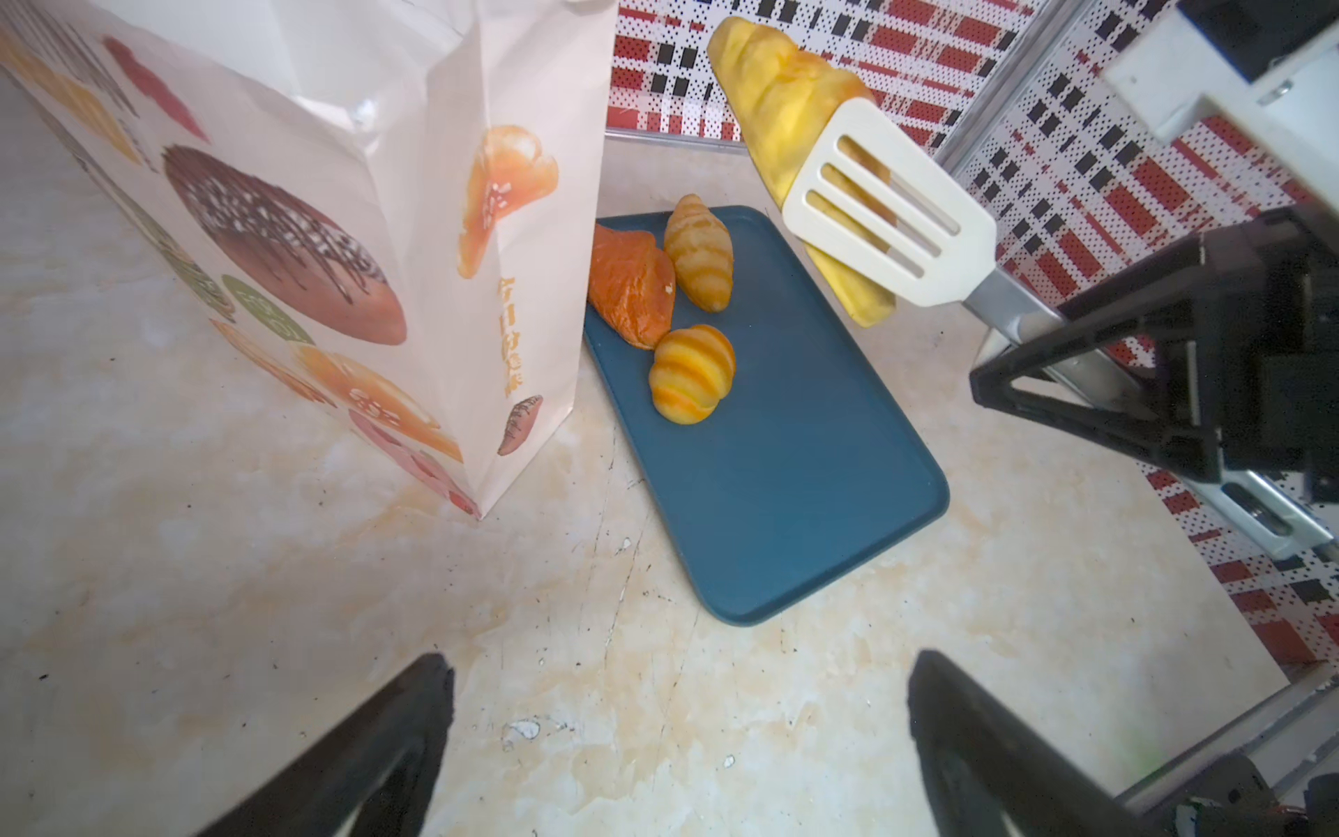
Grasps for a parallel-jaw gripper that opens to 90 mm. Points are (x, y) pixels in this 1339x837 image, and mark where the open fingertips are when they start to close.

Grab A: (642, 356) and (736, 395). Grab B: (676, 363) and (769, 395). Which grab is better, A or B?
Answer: A

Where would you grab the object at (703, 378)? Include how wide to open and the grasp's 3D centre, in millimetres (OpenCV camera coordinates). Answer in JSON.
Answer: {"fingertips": [[642, 349], [736, 403]], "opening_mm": 89, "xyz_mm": [8, -27, 396]}

